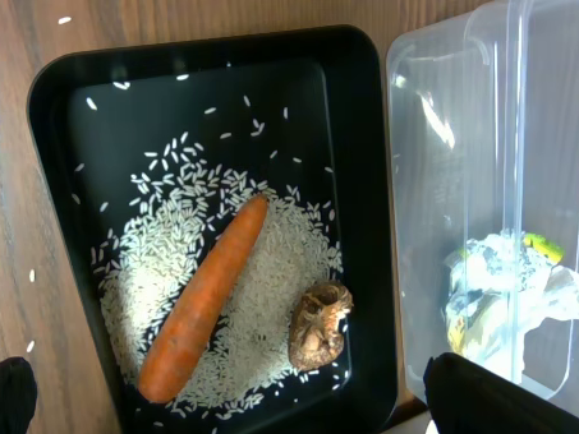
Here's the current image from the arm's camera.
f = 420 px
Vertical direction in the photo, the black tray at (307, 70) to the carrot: down.
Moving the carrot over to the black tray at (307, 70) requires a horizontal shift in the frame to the right.
